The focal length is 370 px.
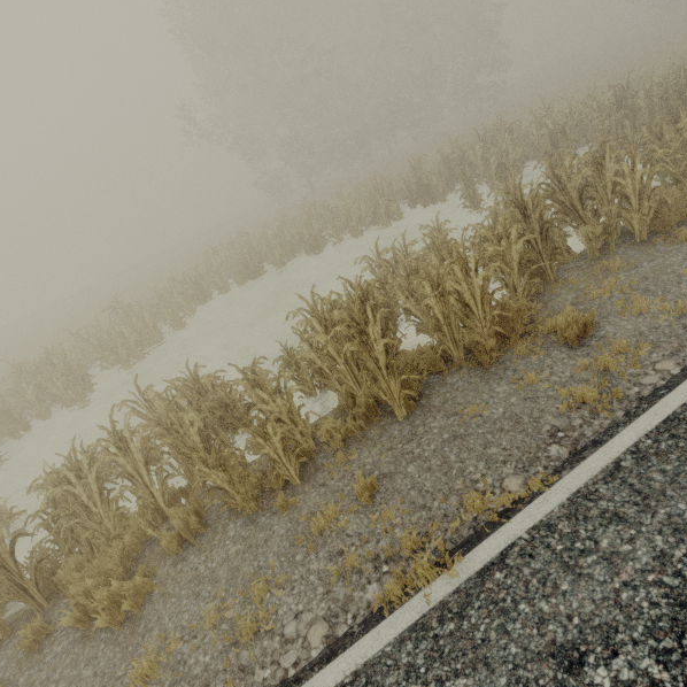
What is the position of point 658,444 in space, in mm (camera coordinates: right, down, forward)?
(2905, 929, 3331)

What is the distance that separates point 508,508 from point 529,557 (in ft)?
1.79

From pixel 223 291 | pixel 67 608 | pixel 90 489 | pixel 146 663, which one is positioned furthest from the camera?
pixel 223 291

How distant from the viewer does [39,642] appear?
4494 millimetres

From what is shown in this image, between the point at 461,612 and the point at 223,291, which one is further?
the point at 223,291

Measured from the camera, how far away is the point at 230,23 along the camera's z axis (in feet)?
83.8

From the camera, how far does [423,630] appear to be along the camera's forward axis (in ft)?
9.45

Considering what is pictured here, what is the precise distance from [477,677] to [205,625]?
9.17 ft

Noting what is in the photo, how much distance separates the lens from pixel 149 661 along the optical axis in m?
3.71

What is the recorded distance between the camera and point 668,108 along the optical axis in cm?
1141

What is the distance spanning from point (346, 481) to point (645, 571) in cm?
298

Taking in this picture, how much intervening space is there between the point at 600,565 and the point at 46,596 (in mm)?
6879

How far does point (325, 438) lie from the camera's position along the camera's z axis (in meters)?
5.06

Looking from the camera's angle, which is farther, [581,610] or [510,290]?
[510,290]

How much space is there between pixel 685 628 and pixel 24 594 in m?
7.08

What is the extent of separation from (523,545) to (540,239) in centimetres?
524

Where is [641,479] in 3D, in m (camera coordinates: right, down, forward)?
(2.58, 1.18, 3.13)

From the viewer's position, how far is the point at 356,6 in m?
30.2

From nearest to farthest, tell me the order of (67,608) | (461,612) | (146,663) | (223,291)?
1. (461,612)
2. (146,663)
3. (67,608)
4. (223,291)

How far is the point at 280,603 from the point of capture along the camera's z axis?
3706mm

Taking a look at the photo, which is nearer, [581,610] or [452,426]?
[581,610]

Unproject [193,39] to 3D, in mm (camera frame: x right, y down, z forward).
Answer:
(-9949, -20168, 24753)

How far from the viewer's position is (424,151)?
30702 mm
